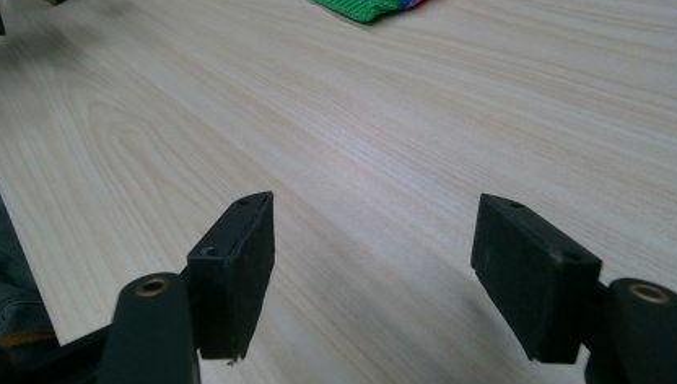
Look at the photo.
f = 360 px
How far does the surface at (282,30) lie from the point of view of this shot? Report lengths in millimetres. 229
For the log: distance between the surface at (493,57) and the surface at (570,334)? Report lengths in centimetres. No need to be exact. 14
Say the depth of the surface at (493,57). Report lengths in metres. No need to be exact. 0.17
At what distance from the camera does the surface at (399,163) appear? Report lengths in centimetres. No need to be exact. 15
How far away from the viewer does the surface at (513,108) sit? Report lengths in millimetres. 152
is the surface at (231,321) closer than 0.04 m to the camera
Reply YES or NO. NO.
